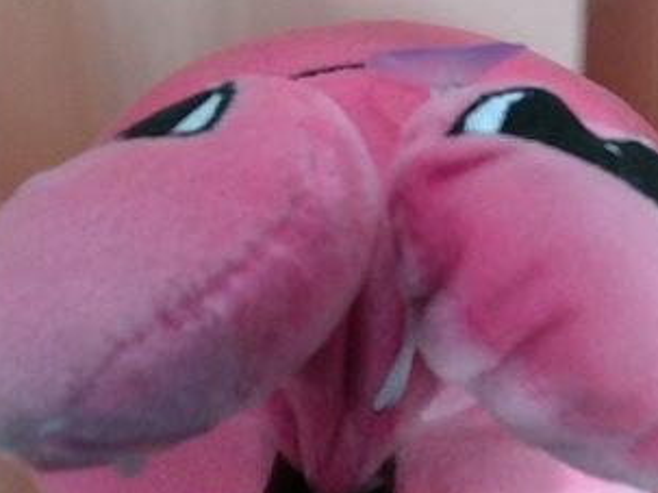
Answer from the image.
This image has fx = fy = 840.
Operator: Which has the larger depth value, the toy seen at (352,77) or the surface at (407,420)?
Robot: toy seen at (352,77)
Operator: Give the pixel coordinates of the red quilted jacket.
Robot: Red quilted jacket not visible.
